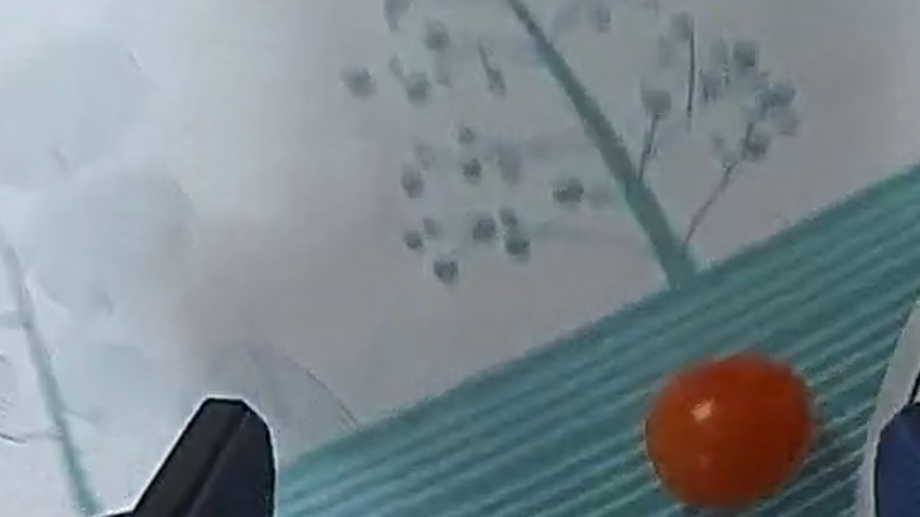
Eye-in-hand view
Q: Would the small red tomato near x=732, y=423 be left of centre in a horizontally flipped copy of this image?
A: yes
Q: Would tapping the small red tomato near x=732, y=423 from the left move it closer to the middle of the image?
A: no
